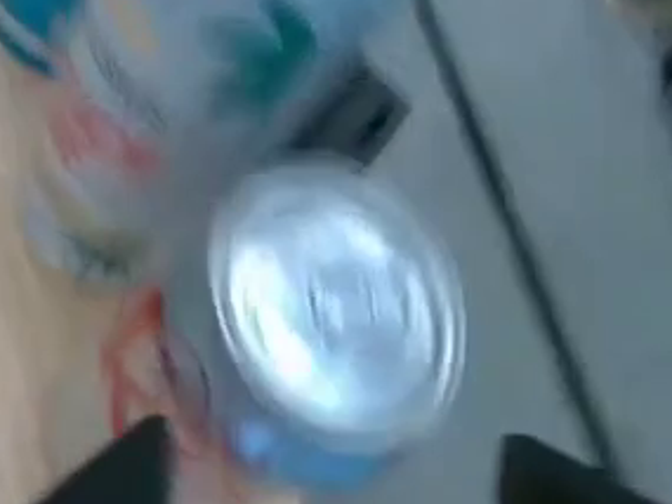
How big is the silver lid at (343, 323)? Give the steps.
Actual size ≈ 5.5 cm
Endpoints: (307, 163), (371, 448)
Size in pixels = √((371 - 307)² + (448 - 163)²) = 292 px
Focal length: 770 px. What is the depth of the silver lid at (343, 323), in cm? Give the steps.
Distance = focal length · actual size / size in pixels = 770 · 5.5 / 292 = 14.5 cm
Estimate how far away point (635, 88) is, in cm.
229.5
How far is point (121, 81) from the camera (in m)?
0.158
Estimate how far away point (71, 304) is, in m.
0.249
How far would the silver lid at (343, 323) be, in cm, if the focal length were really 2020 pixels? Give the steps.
Distance = focal length · actual size / size in pixels = 2020 · 5.5 / 292 = 38.0 cm
